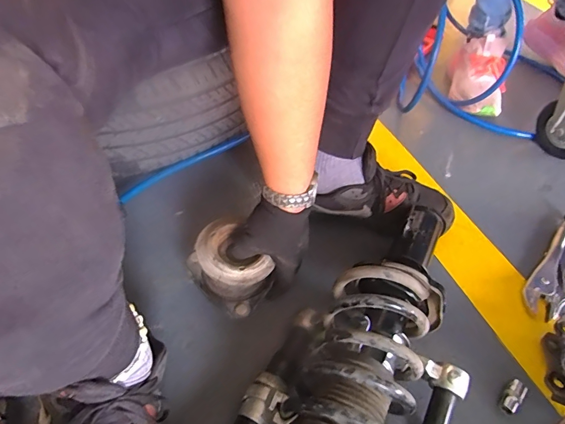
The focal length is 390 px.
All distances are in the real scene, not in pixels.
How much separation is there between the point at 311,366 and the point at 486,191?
51.2 cm

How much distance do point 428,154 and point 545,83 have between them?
17.57 inches

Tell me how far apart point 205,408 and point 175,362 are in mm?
65

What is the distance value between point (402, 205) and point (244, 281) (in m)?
0.27

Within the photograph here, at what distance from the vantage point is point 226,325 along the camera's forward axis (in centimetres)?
53.4

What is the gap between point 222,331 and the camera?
1.735 ft

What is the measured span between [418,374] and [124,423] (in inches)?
11.45

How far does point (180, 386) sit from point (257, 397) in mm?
112

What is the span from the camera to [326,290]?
0.56 meters

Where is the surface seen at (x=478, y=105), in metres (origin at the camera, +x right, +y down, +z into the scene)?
(0.414, -0.226, 0.796)

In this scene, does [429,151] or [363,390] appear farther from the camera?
[429,151]

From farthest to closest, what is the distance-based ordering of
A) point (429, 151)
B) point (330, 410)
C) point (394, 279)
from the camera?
point (429, 151), point (394, 279), point (330, 410)

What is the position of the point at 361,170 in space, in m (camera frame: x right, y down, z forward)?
(0.115, -0.060, 0.558)

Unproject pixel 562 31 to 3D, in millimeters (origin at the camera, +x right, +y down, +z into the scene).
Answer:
(678, -437, 894)

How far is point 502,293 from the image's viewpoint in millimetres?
559

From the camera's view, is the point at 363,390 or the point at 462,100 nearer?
the point at 363,390

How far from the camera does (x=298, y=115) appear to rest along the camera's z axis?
1.220 ft

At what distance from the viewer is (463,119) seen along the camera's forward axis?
826 mm

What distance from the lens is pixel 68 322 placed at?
245mm

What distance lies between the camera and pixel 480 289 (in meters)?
0.56

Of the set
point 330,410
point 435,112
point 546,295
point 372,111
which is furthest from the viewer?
point 435,112

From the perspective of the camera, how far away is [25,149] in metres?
0.15

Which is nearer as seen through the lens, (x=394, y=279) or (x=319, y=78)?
(x=319, y=78)
